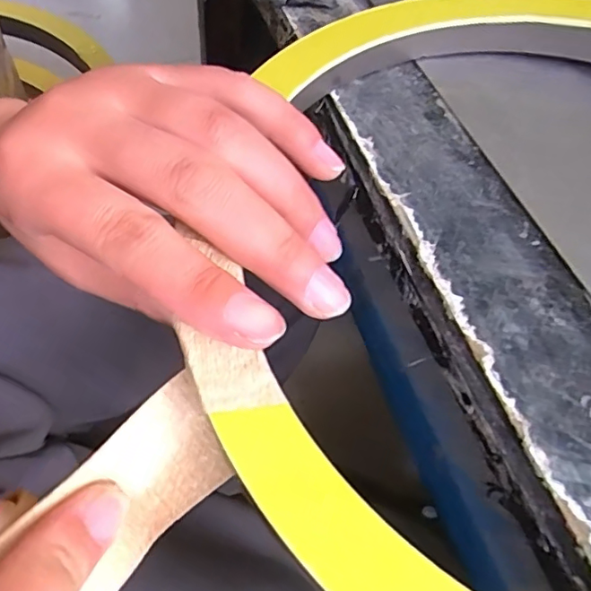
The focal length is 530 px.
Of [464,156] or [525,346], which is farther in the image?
[464,156]

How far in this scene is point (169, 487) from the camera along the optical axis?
13.8cm

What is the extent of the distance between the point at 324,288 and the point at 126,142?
0.067 m

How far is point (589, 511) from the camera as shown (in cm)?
14.2

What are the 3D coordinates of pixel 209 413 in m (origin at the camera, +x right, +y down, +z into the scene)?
(-0.021, 0.027, 0.126)

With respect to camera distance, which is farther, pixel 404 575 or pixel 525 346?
pixel 525 346

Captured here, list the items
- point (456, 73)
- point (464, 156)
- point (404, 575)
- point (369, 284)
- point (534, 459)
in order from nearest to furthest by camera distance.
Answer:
point (404, 575), point (534, 459), point (464, 156), point (456, 73), point (369, 284)

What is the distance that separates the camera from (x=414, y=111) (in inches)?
7.93

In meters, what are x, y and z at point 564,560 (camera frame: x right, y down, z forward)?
(0.059, 0.058, 0.140)

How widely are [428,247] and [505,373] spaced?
1.64 inches

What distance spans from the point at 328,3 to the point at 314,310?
15.5cm

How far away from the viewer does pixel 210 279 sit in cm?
12.8

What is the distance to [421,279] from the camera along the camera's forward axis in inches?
6.72

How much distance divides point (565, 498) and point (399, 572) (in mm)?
50

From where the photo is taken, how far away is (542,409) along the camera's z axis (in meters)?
0.153

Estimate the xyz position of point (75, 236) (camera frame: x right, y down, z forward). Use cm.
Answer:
(-5.7, -1.5, 13.1)

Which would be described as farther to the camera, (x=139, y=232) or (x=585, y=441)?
(x=585, y=441)

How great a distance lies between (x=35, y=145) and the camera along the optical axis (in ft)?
0.444

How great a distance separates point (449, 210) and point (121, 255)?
0.355ft

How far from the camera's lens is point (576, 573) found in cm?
13.9

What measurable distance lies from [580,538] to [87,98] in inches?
6.52

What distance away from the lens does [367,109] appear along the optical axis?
200 mm

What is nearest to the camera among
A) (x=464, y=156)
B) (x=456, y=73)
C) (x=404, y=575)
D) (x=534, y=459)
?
(x=404, y=575)
